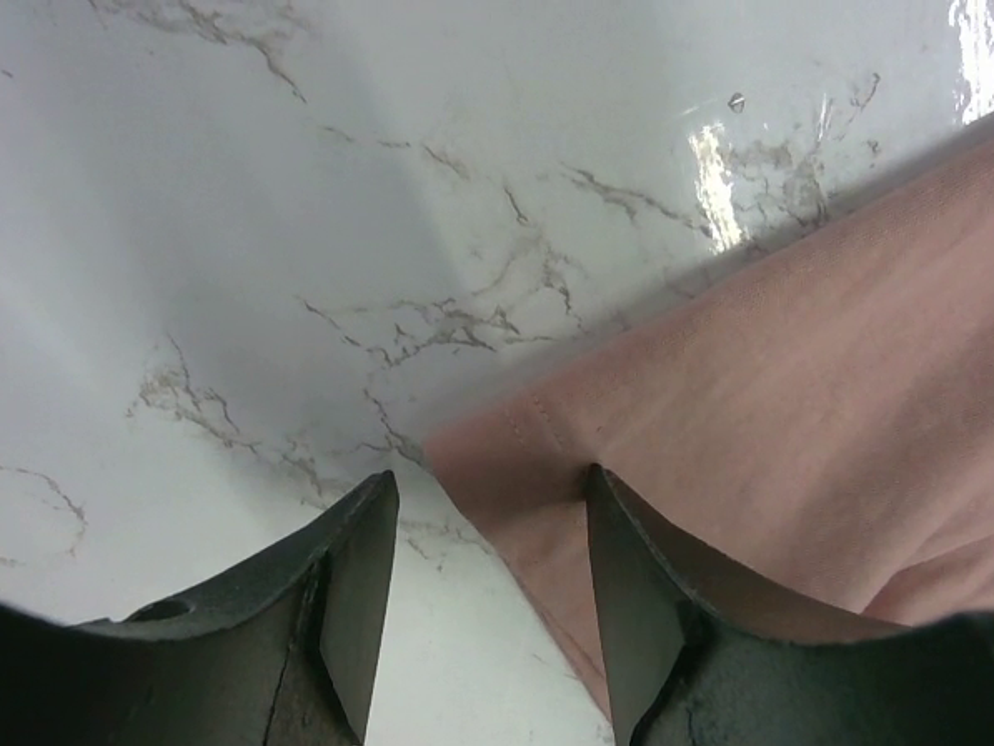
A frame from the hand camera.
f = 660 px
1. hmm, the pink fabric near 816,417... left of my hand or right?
Right
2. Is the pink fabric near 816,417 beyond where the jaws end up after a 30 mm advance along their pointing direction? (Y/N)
N
